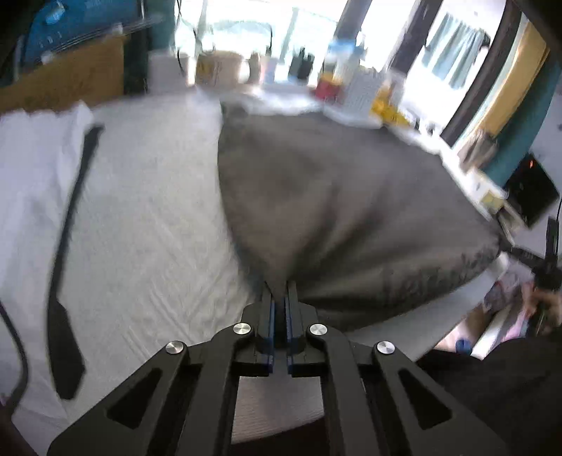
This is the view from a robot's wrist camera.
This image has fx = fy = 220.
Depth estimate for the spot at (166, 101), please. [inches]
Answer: About 11 inches.
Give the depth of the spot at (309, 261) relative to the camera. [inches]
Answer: 6 inches, roughly.
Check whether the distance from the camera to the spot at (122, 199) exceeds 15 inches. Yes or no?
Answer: No.
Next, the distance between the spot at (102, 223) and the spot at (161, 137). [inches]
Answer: Looks like 5 inches.
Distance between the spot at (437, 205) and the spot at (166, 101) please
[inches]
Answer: They're about 19 inches apart.
